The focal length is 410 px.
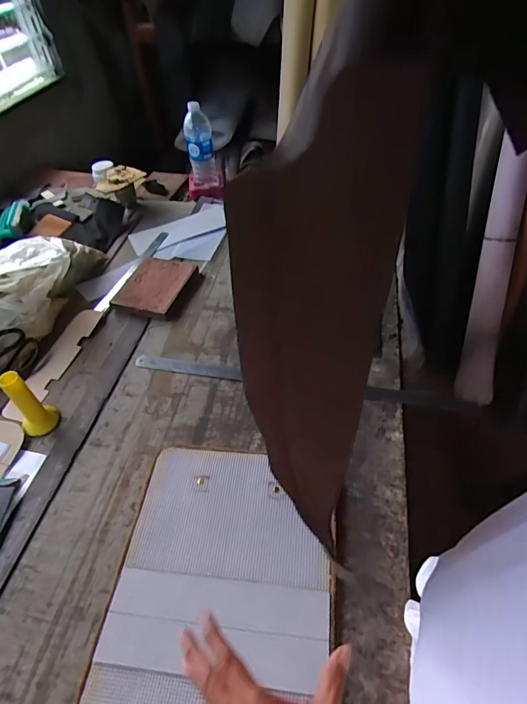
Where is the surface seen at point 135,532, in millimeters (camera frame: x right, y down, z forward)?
(-179, 253, 581)

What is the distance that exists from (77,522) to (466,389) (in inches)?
61.75

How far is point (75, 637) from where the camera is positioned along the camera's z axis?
1.691ft

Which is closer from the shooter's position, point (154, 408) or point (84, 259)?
point (154, 408)

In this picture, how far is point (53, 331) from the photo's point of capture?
88.4cm

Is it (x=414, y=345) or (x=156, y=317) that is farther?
(x=414, y=345)

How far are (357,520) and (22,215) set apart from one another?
1173 millimetres

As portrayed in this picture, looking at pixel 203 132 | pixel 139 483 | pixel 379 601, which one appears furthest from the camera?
pixel 203 132

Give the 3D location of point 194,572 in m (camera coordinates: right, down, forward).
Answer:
(-0.091, 0.290, 0.545)

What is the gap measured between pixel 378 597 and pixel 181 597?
0.25 m

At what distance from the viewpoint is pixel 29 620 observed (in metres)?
0.53

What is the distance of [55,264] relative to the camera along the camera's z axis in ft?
2.82

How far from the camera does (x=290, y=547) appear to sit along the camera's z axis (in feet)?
1.84

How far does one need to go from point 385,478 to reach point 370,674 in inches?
9.84

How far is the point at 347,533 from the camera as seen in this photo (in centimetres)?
56.8

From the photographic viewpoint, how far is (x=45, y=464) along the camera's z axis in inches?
27.18

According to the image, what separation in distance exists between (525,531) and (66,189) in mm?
1495

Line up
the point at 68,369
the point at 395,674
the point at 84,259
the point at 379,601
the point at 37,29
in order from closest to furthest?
the point at 395,674
the point at 379,601
the point at 68,369
the point at 84,259
the point at 37,29

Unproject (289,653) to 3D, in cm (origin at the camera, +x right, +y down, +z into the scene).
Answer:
(3.0, 35.2, 48.6)

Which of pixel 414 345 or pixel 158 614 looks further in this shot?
pixel 414 345

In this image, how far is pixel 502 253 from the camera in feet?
4.85

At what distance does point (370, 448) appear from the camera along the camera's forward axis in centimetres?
68.7

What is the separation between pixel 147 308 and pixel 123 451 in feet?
1.14
